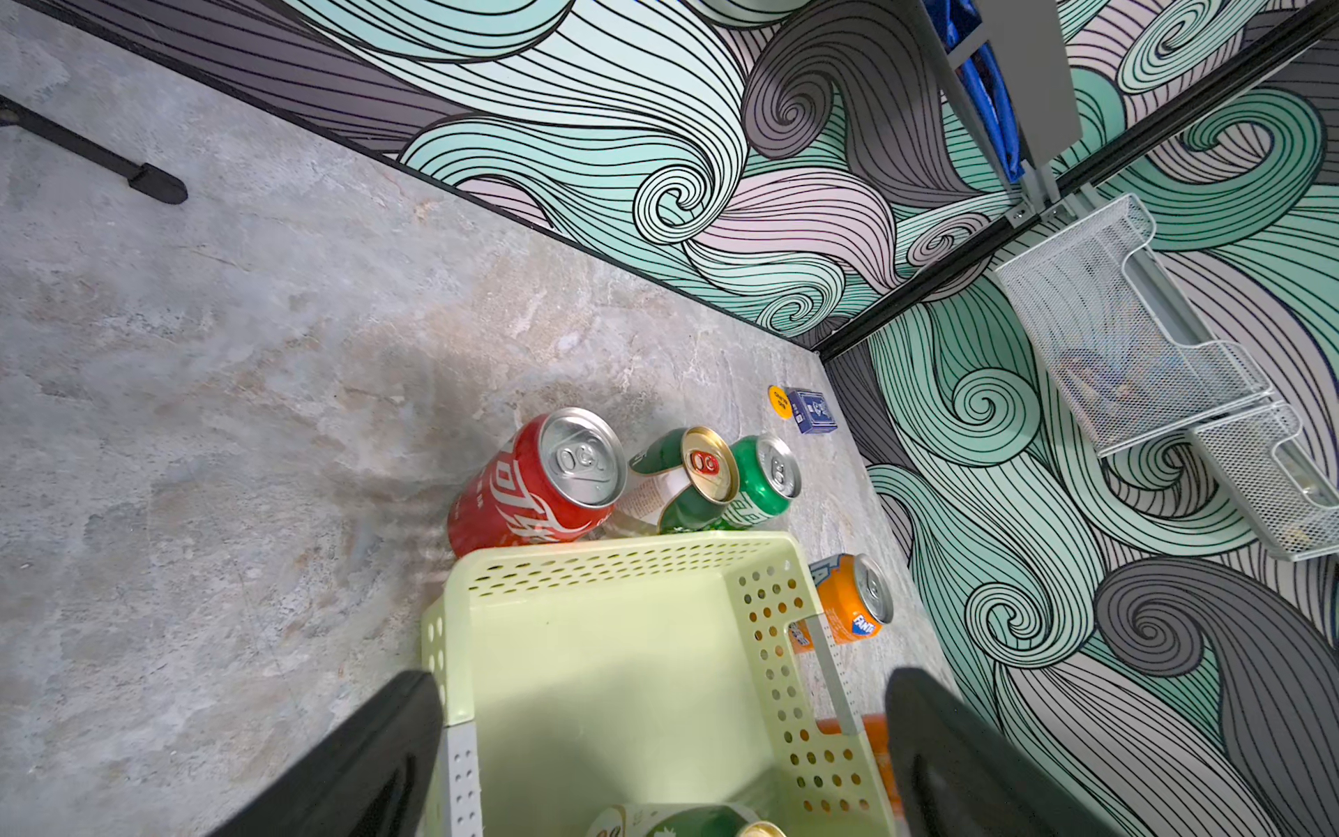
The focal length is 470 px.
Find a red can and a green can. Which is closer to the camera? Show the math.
Red can: at (541, 495), depth ≈ 23.0 cm
Green can: at (769, 469), depth ≈ 36.5 cm
Depths: 23.0 < 36.5
Answer: red can
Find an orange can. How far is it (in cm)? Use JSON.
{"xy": [848, 577], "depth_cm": 37.9}
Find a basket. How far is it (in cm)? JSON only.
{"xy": [611, 664], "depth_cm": 32.8}
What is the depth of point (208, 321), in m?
0.262
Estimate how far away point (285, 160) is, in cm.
33.5
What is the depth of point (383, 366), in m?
0.317
